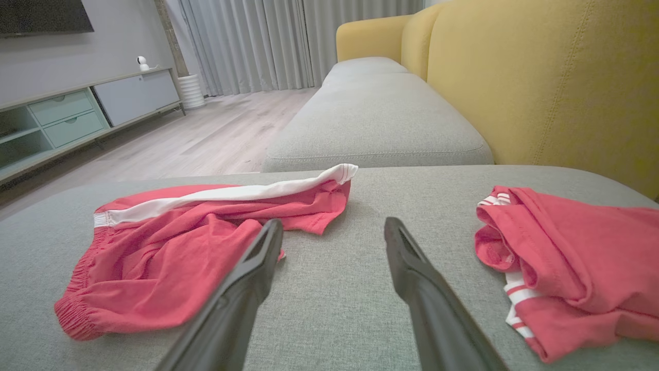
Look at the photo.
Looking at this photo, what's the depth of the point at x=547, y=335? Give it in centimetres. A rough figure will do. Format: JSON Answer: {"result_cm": 15}
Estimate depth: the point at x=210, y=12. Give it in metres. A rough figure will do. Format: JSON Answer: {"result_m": 3.12}
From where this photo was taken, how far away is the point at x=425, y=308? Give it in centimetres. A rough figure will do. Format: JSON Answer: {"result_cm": 7}
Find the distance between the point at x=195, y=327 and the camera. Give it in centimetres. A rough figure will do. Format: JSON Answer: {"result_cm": 6}
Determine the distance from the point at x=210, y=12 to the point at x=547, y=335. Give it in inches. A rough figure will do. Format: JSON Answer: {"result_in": 167}
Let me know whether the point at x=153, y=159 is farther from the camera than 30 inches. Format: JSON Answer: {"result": true}
